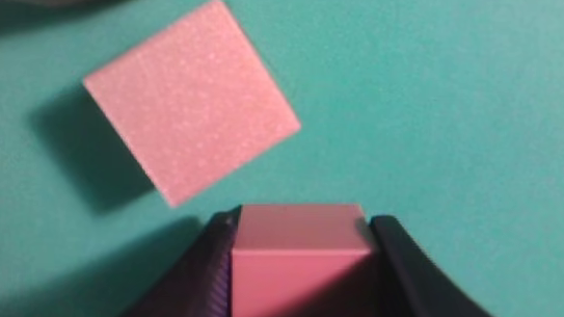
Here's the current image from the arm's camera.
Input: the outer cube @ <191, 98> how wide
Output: About 0.030 metres
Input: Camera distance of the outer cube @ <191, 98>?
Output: About 0.096 metres
